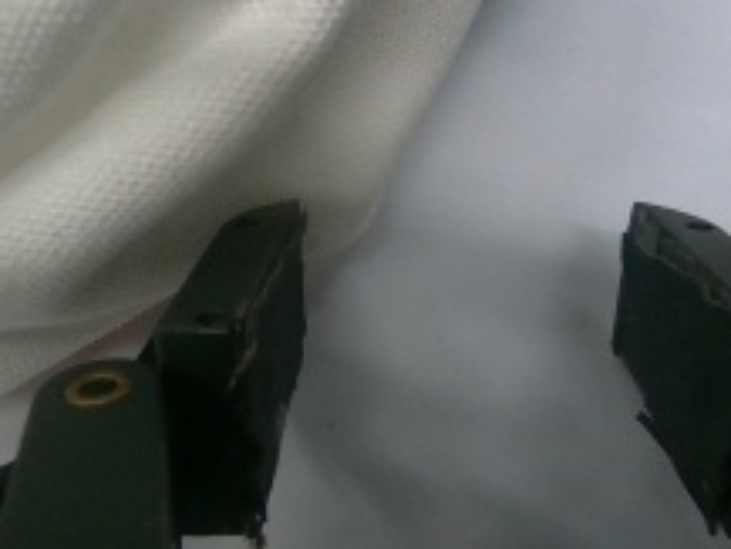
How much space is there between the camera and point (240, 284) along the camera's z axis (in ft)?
0.257

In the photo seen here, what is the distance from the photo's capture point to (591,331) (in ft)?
0.391

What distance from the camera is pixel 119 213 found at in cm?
9.1

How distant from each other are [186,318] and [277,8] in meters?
0.038

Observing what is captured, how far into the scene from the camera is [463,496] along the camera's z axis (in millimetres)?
108

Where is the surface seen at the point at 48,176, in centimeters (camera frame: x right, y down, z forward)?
(-3.8, -1.2, 8.9)

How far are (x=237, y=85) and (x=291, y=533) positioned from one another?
6.3cm

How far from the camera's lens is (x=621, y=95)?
14.1 cm

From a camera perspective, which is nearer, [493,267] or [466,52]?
[493,267]

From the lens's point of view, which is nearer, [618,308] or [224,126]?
[224,126]

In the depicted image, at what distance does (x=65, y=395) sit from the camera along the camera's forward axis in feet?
0.226

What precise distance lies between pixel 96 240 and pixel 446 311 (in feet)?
0.186

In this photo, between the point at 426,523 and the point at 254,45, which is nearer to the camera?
the point at 254,45

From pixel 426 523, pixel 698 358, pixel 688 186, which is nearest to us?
pixel 698 358

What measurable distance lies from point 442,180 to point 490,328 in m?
0.030

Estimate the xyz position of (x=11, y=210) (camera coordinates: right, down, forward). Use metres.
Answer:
(-0.042, -0.008, 0.089)

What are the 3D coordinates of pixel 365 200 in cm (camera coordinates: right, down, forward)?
(0.0, -1.2, 11.9)

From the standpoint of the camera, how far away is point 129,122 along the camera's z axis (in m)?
0.088

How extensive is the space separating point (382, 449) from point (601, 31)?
0.097 m

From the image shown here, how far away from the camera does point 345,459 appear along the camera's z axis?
0.367ft

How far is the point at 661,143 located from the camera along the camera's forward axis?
13.6 centimetres

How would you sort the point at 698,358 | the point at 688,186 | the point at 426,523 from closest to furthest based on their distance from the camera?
the point at 698,358
the point at 426,523
the point at 688,186
